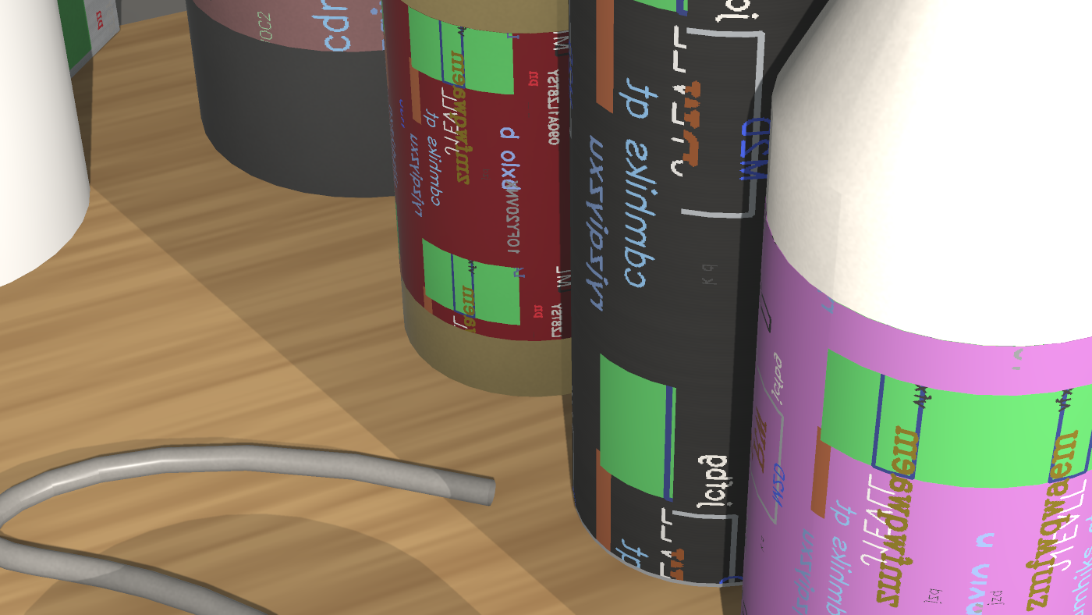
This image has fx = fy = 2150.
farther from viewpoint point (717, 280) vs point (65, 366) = point (65, 366)
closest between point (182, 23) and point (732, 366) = point (732, 366)
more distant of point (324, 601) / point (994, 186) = point (324, 601)
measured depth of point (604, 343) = 37.6 cm
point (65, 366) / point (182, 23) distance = 14.4 cm
